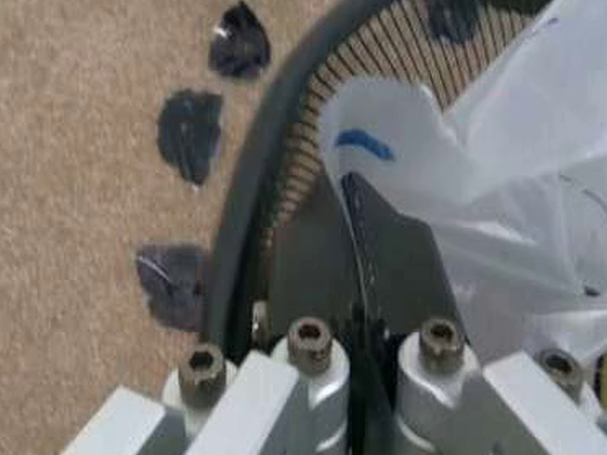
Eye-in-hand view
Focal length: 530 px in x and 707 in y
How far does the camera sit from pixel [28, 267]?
35.1 cm

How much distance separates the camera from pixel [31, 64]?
38.6 cm

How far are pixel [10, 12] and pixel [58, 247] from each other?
14.7 cm

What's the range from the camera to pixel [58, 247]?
35.9 cm

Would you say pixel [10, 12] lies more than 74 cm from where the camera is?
Nope

